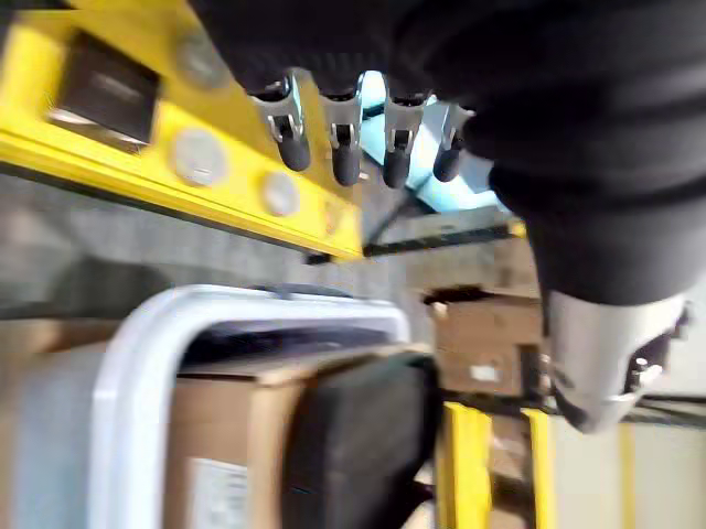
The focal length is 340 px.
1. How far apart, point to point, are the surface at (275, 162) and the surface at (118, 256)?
about 0.333 metres
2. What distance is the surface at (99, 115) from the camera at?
about 0.415 metres
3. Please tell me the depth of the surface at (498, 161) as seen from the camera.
about 0.068 metres
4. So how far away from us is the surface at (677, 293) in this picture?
about 0.066 metres
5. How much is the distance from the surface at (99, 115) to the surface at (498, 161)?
about 0.519 metres
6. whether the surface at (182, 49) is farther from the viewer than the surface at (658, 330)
yes
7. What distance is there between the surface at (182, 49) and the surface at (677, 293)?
about 0.682 metres
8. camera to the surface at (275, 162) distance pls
about 0.673 metres
